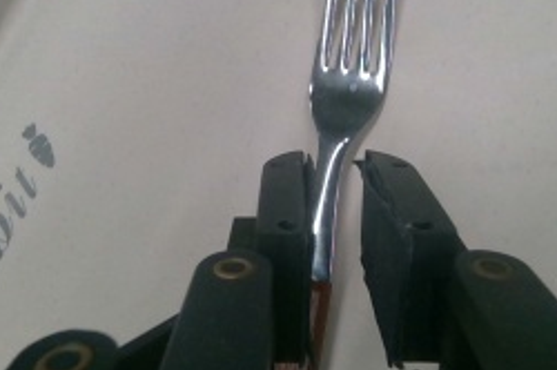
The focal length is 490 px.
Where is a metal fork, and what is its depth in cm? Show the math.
Location: (350, 79)
Endpoints: (310, 97), (376, 108)
Span in pixels = sqrt((376 - 310)^2 + (108 - 97)^2) = 67 px
Actual span: about 2.1 cm
Distance from the camera = focal length * actual span / span in pixels = 490 * 2.1 / 67 = 15.4 cm
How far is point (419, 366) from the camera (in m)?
0.132
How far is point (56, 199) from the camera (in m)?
0.170
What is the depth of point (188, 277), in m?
0.153
